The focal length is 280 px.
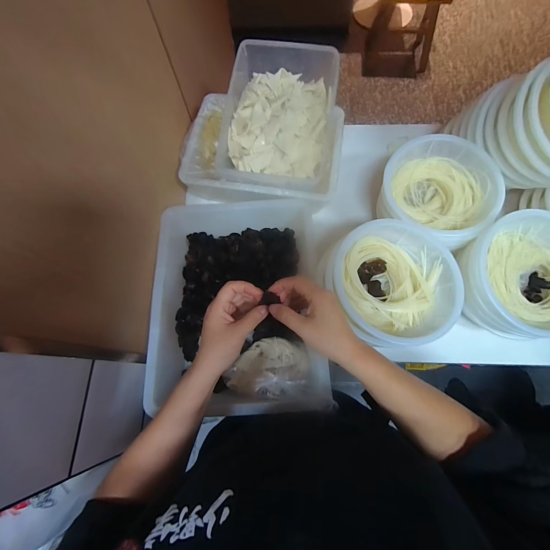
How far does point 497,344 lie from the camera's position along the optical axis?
53.4cm

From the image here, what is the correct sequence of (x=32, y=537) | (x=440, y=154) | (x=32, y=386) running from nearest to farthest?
(x=32, y=537), (x=32, y=386), (x=440, y=154)

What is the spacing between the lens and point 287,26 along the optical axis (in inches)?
84.46

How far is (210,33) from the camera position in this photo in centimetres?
91.6

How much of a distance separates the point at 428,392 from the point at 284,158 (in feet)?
1.512

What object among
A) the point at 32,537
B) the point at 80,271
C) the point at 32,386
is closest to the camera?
the point at 32,537

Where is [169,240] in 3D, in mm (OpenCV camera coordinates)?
(-191, -62, 511)

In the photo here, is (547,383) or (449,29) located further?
(449,29)

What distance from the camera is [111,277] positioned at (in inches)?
15.16

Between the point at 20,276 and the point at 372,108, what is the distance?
2.169m

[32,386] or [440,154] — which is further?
[440,154]

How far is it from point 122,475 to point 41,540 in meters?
0.071

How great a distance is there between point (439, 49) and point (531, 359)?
239.6cm

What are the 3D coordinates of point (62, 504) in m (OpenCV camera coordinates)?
(-0.213, 0.229, 0.283)

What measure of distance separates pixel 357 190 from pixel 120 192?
469 millimetres

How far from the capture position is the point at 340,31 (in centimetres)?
214.2

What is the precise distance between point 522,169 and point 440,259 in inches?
7.70

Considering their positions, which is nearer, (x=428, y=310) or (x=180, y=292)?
(x=428, y=310)

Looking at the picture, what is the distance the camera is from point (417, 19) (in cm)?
204.8

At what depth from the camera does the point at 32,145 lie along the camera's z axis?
265 millimetres

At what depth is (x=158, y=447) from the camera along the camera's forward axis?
1.019 ft

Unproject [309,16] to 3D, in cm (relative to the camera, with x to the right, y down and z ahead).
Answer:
(25.6, -189.5, 207.9)

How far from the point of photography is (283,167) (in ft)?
1.842
